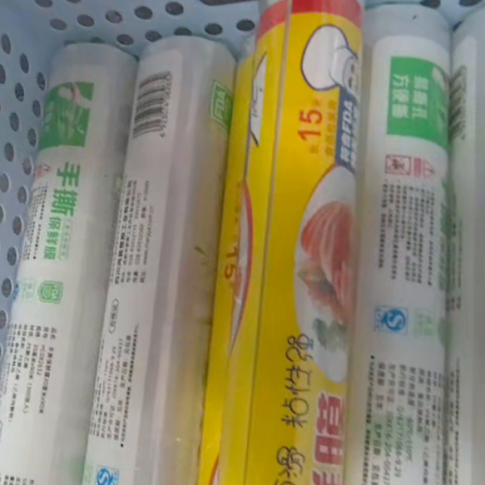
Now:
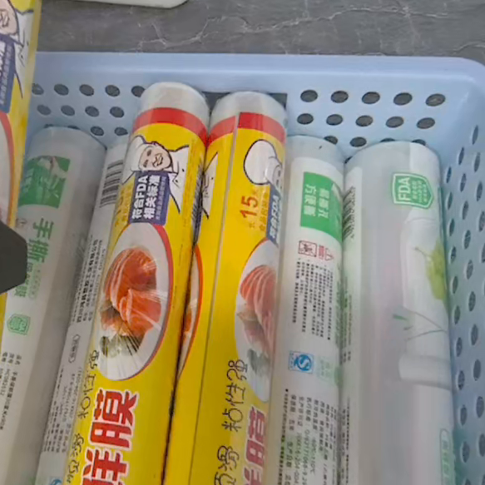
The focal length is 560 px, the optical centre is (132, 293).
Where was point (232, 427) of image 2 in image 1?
[295, 421]
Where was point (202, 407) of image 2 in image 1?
[256, 397]
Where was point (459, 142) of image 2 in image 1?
out of view
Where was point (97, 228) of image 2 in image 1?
[132, 165]
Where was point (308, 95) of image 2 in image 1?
out of view
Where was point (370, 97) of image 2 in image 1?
out of view
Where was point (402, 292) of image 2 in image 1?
out of view
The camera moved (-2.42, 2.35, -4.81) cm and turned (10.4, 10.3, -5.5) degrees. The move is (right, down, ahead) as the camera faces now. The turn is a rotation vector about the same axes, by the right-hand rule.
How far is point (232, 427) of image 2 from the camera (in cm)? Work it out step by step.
Same point in image 1: (295, 421)
Lens distortion: small, but non-square pixels can throw off triangulation
Depth ~ 22.0 cm
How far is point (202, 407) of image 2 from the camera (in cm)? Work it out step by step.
Same point in image 1: (256, 397)
Lens distortion: small, but non-square pixels can throw off triangulation
Depth ~ 22.4 cm
